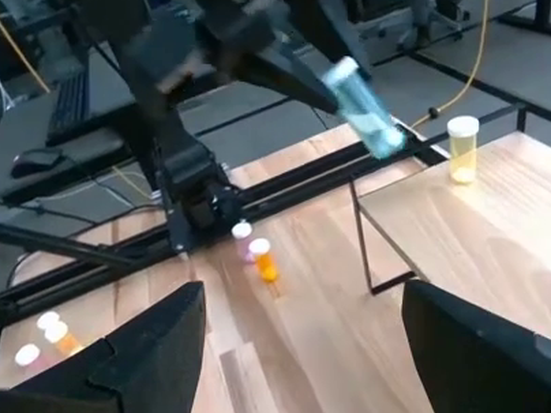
Pulled directly away from the camera, would the pale teal bottle at (x=362, y=111) lead the way ahead of the yellow bottle at (x=461, y=127)?

No

If you subtract the horizontal image position of the pale teal bottle at (x=362, y=111) from that of the yellow bottle at (x=461, y=127), measured from the left edge, is the result positive?

Yes

Explaining to a person looking back at the camera: is the yellow bottle at (x=461, y=127) on their left or right relative to the pale teal bottle at (x=362, y=111)?

Left

Suppose a depth sensor read the pale teal bottle at (x=362, y=111) as exactly as far away as the yellow bottle at (x=461, y=127), and the reading for the yellow bottle at (x=461, y=127) was accurate. Was the reading for the pale teal bottle at (x=362, y=111) too low or too high?

Too high

